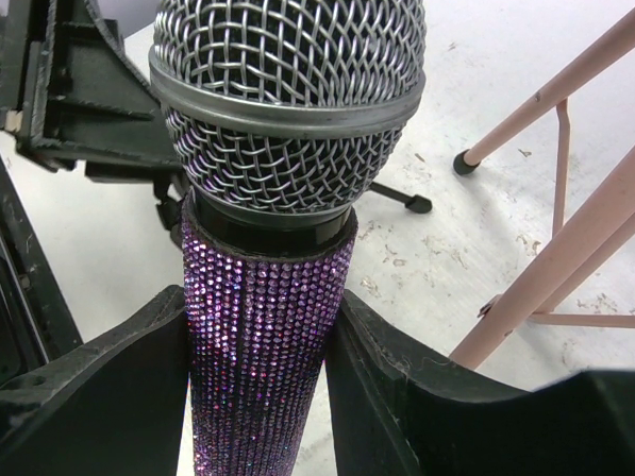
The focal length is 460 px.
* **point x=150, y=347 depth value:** 9.1 cm
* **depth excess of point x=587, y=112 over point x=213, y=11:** 39.1 cm
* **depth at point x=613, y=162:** 42.7 cm
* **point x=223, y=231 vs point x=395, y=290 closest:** point x=223, y=231
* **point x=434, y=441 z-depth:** 5.6 cm
